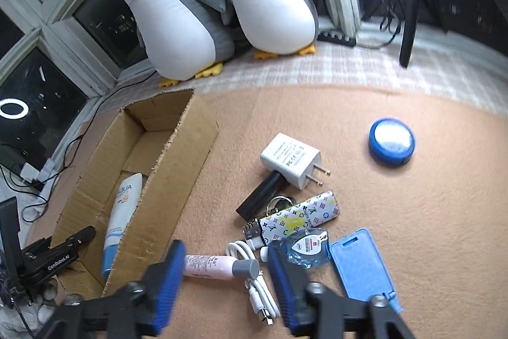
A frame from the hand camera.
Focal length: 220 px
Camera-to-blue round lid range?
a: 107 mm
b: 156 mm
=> b
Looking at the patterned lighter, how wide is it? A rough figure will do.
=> 20 mm.
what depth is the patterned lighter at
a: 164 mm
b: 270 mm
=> a
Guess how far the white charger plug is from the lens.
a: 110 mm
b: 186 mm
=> b
